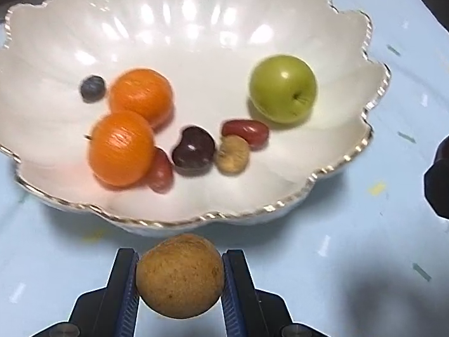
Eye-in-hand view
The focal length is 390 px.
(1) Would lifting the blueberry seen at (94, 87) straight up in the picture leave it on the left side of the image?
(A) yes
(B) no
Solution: (A)
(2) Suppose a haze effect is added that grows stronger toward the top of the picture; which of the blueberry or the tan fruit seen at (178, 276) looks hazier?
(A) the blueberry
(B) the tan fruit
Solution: (A)
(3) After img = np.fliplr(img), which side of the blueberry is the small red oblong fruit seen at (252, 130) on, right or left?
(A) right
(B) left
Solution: (B)
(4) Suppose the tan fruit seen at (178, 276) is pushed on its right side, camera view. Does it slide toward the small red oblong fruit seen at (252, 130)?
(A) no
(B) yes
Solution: (A)
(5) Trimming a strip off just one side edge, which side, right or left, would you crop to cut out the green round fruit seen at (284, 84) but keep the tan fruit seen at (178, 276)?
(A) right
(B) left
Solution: (A)
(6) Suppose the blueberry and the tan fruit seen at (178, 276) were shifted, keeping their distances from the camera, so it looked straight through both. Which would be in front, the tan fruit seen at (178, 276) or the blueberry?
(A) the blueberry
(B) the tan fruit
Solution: (B)
